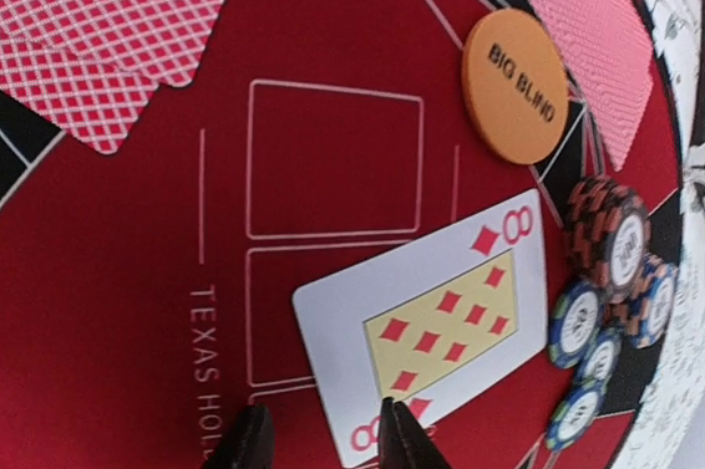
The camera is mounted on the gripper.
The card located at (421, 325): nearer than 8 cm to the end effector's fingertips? Yes.
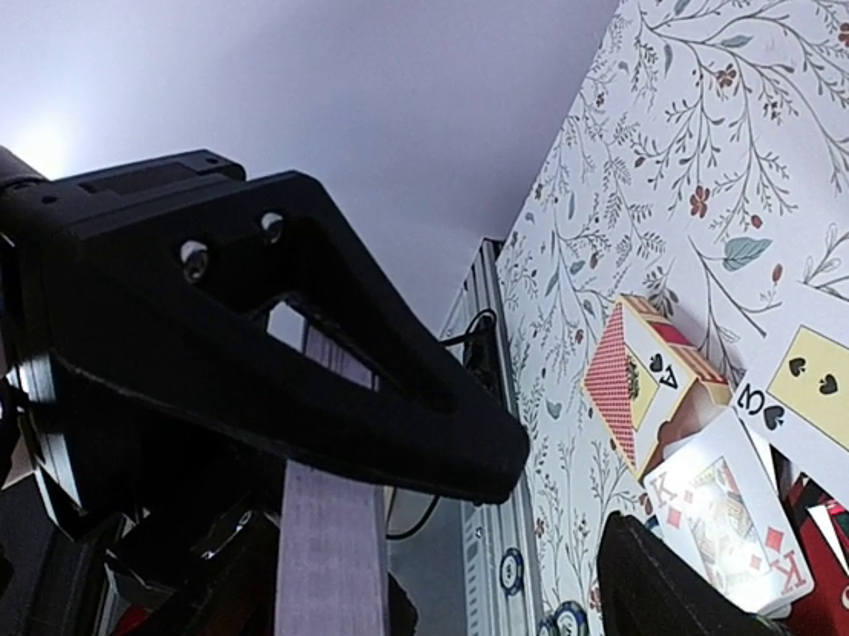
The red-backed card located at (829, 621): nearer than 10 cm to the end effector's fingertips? No.
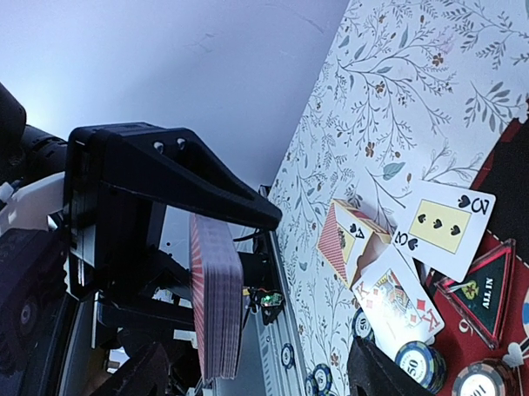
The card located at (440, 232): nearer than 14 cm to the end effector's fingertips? No.
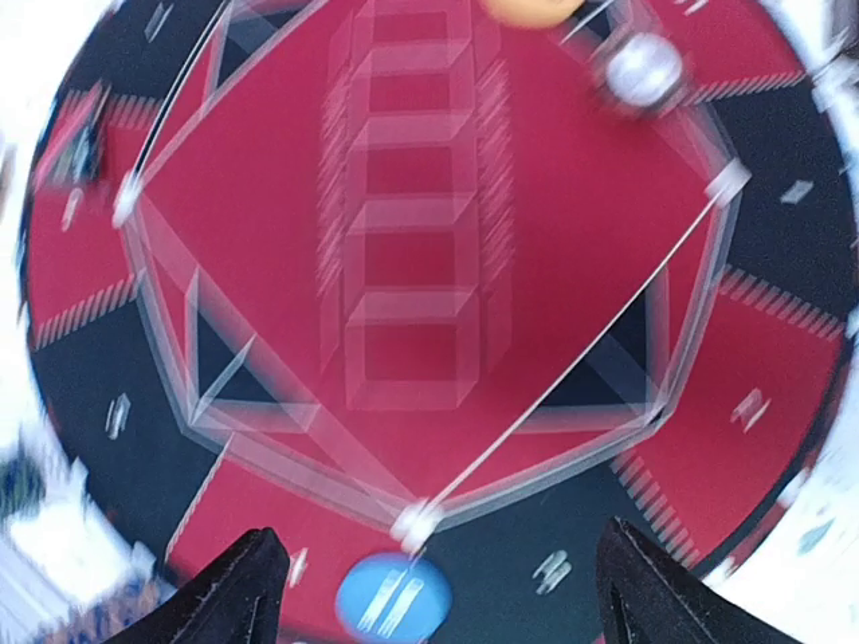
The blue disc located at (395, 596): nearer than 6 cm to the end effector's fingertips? No.
